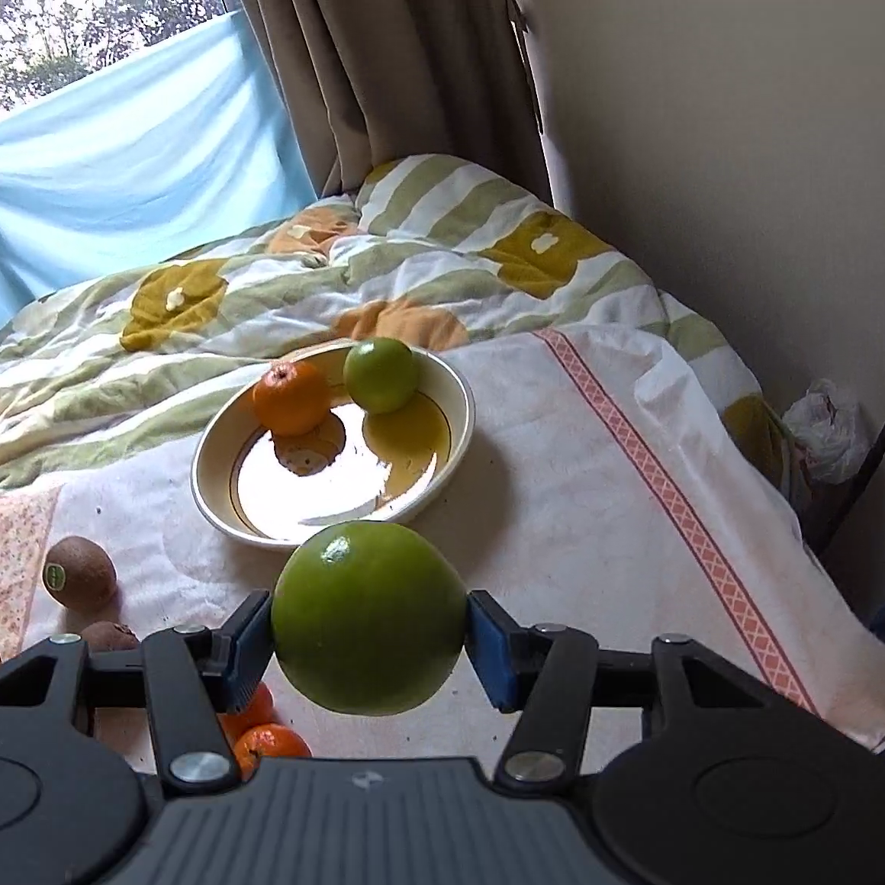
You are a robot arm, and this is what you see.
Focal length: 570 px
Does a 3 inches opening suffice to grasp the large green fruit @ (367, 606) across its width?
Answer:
Yes.
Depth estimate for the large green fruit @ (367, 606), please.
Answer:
4.6 inches.
